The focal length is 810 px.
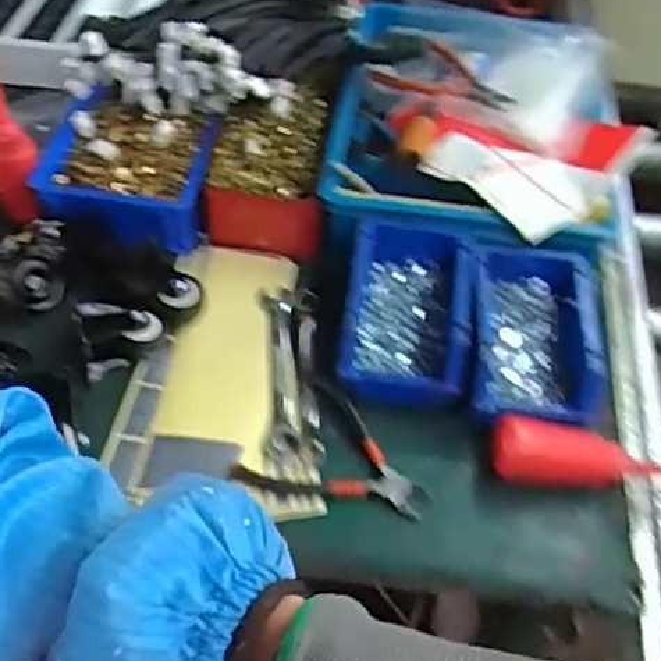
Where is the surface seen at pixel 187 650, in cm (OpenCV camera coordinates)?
(-4.7, 10.6, 26.8)

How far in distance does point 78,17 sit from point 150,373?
474 mm

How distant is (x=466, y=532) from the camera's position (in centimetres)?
61.7

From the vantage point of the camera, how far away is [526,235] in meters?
0.758

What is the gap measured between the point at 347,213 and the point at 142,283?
0.638 ft

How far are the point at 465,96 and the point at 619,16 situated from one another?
2.347ft

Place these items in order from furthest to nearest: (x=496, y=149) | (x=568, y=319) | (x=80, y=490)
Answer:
(x=496, y=149) > (x=568, y=319) > (x=80, y=490)

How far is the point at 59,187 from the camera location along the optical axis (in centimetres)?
77.4

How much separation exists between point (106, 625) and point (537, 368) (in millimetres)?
522

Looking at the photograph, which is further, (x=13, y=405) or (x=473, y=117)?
(x=473, y=117)

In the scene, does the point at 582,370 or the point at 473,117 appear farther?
the point at 473,117

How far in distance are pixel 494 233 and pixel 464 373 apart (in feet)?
0.496

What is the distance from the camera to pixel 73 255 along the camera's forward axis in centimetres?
74.3

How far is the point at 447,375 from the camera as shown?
665mm

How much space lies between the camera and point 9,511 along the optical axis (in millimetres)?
298

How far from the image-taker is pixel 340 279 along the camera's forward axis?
2.462 ft

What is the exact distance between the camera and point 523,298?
733 mm

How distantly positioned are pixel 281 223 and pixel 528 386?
0.277 m

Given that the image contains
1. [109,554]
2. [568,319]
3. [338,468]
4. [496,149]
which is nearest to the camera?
[109,554]

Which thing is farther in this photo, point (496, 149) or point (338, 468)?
point (496, 149)

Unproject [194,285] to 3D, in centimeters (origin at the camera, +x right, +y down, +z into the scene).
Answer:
(-12.0, -3.9, 72.7)

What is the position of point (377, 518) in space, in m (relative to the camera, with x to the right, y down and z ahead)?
(0.036, 0.144, 0.616)

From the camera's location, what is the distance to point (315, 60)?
882 mm
